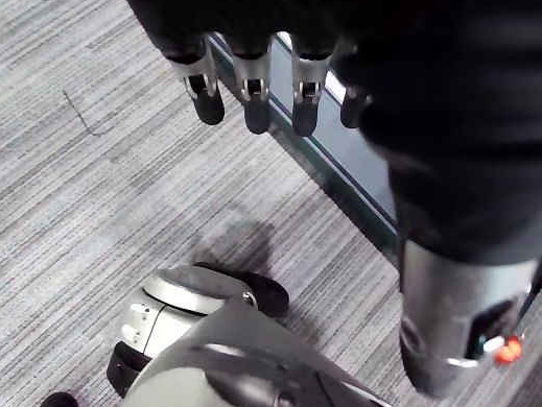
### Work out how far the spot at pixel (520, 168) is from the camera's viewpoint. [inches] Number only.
2.3

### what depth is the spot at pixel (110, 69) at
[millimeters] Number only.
601

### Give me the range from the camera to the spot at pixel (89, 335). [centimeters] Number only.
52.6

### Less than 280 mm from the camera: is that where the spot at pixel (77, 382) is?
no

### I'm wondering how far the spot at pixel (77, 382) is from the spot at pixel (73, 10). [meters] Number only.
0.646

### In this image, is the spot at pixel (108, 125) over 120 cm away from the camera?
no

